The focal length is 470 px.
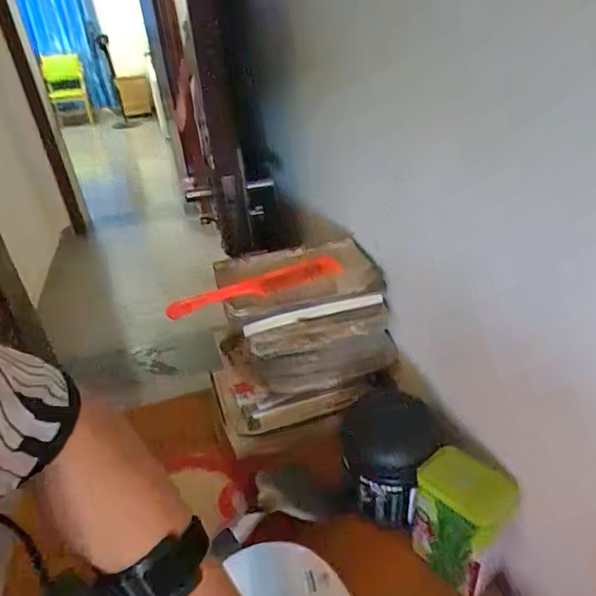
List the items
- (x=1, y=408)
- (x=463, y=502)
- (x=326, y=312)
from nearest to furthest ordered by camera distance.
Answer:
(x=1, y=408), (x=463, y=502), (x=326, y=312)

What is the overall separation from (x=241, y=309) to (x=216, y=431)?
17.7cm

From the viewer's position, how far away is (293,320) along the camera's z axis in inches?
22.97

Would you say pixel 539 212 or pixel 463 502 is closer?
pixel 463 502

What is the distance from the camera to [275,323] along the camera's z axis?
1.907 ft

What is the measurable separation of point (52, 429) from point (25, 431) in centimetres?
1.8

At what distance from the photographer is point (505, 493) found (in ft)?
1.374

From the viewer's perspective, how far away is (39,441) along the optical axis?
0.891 feet

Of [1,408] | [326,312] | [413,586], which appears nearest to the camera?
[1,408]

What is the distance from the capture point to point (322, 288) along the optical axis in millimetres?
573

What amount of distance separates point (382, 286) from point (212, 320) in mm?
215

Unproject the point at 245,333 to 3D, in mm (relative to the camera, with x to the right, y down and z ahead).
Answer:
(-65, 44, 585)

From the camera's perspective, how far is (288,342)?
595 mm

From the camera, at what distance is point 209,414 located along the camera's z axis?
620 mm

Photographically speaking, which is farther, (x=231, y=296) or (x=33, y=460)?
(x=231, y=296)

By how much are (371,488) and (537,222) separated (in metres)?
0.344

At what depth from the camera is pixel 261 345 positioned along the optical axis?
59.4 cm

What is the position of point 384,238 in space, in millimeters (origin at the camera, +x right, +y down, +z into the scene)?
(106, -73, 580)

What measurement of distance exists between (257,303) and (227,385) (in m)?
0.125

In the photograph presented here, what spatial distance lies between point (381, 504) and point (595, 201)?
0.393m

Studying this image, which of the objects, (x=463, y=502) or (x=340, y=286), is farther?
(x=340, y=286)

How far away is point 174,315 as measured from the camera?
22.28 inches

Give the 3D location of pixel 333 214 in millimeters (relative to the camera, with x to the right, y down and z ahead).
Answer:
(40, -94, 528)
